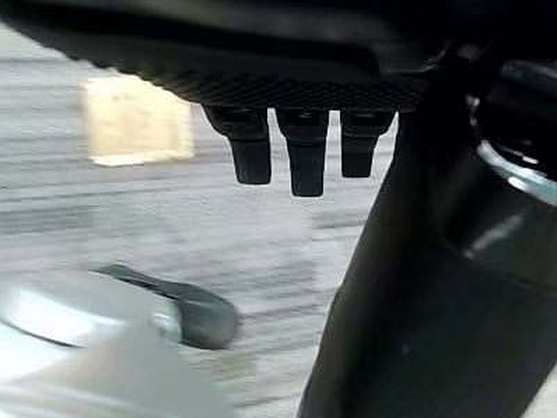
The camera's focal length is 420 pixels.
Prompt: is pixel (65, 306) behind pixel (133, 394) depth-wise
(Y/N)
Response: Y

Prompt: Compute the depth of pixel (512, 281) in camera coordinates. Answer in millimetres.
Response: 60 millimetres

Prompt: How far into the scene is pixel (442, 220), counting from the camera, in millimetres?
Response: 63 millimetres

